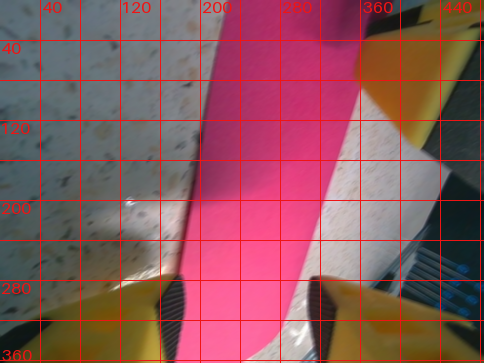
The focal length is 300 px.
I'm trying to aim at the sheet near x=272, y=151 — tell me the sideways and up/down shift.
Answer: 0.4 in right and 1.2 in up
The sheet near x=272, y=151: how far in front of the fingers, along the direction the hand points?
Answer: 1.7 in
